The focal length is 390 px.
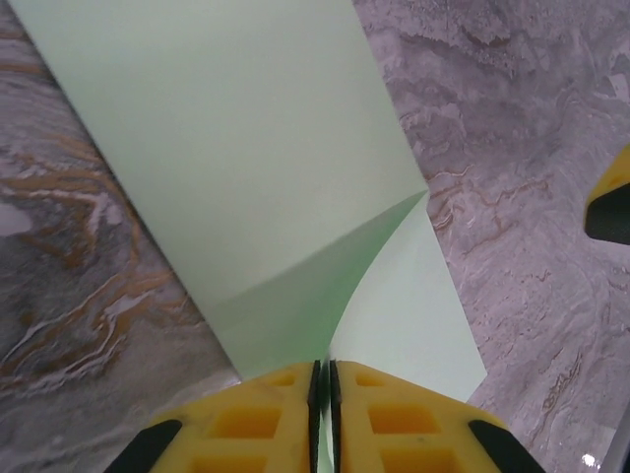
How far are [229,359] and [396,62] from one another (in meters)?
0.121

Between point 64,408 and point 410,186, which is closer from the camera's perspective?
point 64,408

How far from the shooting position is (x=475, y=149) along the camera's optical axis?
0.175 meters

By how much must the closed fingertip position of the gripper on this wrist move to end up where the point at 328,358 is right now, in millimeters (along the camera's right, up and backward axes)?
(1, -5, -34)

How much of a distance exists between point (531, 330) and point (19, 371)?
0.214 m

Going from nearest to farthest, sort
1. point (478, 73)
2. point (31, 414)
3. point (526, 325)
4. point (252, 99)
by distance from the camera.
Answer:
point (31, 414) < point (252, 99) < point (478, 73) < point (526, 325)

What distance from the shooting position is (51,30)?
0.280 ft

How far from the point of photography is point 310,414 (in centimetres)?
6.9

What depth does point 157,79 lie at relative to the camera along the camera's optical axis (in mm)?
97

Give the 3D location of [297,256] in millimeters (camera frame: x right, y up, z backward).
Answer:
(-7, -6, -121)

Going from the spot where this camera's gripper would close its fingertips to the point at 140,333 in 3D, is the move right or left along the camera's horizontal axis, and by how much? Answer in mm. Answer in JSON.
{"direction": "left", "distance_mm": 46}

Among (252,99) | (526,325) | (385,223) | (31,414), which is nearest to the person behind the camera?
(31,414)

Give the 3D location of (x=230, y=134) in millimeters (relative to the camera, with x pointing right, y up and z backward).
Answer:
(-25, 29, -108)

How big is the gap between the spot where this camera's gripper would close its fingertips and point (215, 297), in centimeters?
3.8

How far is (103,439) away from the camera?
9.1 cm

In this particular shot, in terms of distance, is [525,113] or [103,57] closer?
[103,57]

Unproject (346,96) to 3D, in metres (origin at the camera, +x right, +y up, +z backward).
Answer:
(0.009, 0.048, -0.132)

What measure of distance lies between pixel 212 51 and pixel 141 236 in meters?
0.054

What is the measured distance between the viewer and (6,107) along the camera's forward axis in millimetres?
81

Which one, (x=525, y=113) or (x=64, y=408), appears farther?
(x=525, y=113)

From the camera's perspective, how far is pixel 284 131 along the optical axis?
11.8cm

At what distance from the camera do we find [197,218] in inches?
4.06

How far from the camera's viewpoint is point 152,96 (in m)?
0.097

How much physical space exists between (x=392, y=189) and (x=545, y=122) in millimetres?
127

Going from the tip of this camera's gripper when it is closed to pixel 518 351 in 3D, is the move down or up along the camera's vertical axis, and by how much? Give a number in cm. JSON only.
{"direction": "down", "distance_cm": 2.3}

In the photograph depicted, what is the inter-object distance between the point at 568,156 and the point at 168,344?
9.37 inches

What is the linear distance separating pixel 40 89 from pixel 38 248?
0.035 meters
